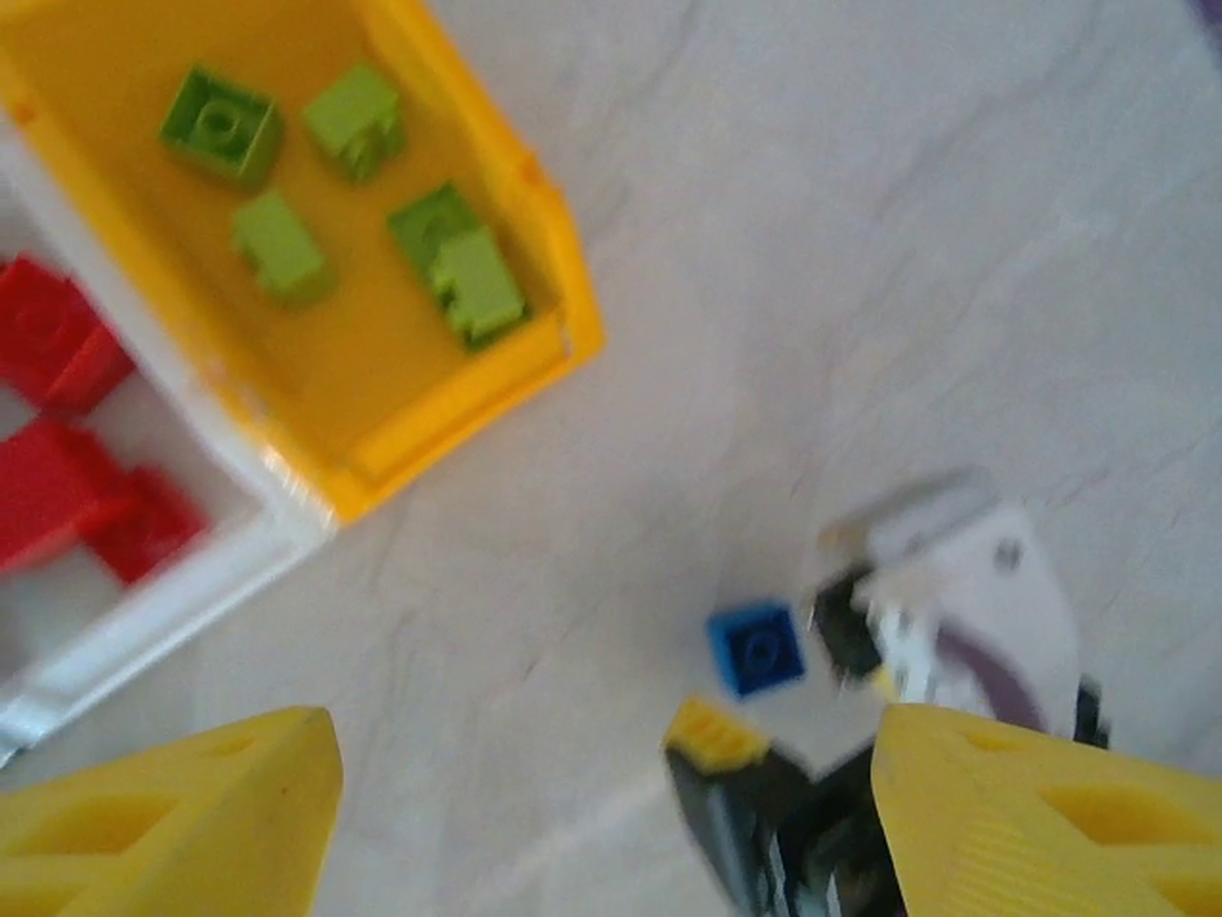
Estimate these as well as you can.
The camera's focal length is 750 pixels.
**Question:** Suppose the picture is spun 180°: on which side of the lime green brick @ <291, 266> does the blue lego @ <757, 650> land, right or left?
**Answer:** left

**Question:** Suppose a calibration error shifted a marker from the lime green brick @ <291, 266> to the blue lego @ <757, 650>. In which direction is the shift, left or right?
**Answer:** right

